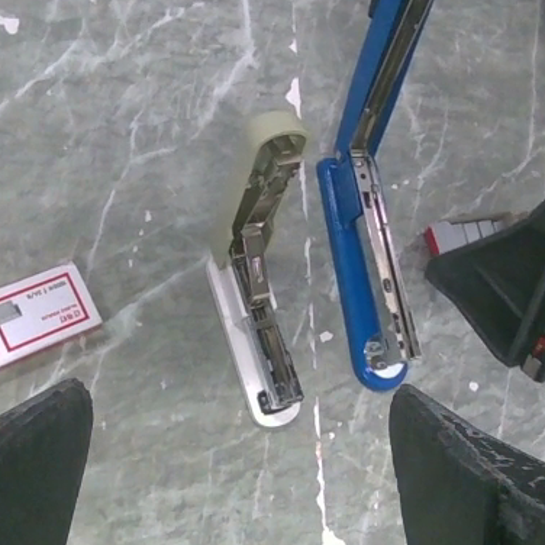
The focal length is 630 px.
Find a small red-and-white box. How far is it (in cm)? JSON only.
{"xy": [15, 321], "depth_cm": 31.1}
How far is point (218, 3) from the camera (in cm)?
41.1
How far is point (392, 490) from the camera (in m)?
0.383
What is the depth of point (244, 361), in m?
0.360
